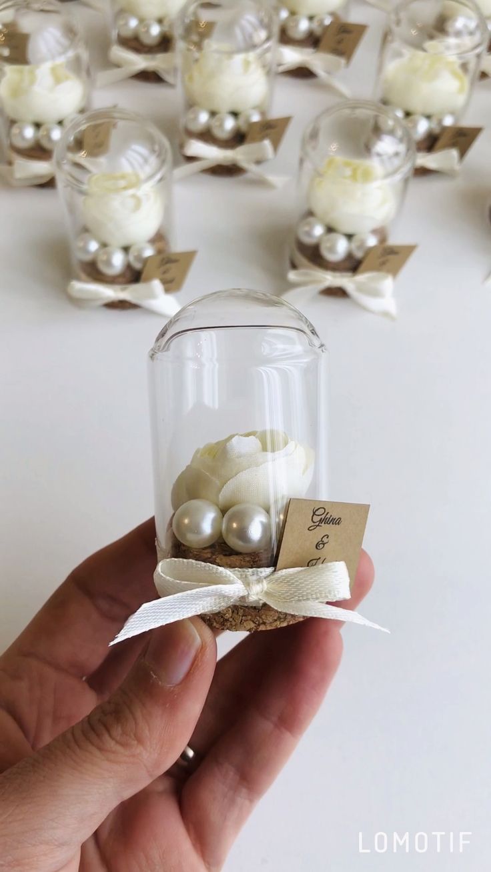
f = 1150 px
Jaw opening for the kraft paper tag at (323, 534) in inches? 0.8 in.
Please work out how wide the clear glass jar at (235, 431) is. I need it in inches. 1.7 in.
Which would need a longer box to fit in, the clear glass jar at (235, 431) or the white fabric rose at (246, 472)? The clear glass jar.
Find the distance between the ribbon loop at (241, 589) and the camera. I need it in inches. 10.1 in.
